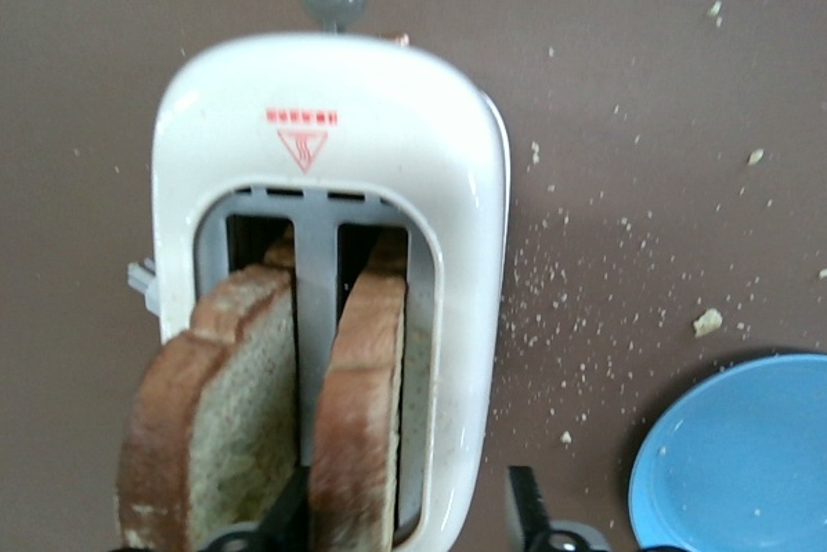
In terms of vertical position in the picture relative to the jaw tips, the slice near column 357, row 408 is further up.
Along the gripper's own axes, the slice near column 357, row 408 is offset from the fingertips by 12mm to the left, 36mm up and 31mm back.
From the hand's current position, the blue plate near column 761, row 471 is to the right.
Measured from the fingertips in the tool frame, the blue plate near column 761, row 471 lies 224mm to the right, 79mm down and 193mm forward.
